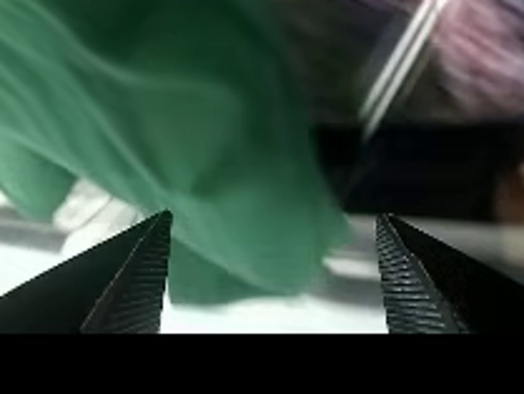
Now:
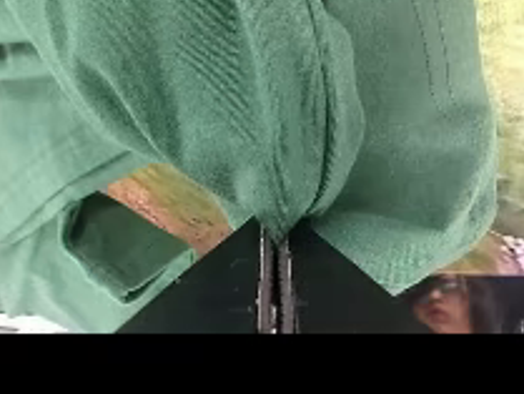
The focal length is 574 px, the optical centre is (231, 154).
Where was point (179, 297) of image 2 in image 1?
on the gripper
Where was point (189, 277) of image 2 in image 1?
on the gripper
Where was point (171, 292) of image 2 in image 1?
on the gripper
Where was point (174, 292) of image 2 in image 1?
on the gripper
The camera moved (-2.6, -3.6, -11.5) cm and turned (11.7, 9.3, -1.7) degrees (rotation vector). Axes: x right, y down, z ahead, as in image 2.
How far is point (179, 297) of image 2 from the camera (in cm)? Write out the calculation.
Match in image 1: it moves with the camera, so can't triangulate
Depth ≈ 11.4 cm
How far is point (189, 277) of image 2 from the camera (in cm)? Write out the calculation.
Match in image 1: it moves with the camera, so can't triangulate
Depth ≈ 12.4 cm
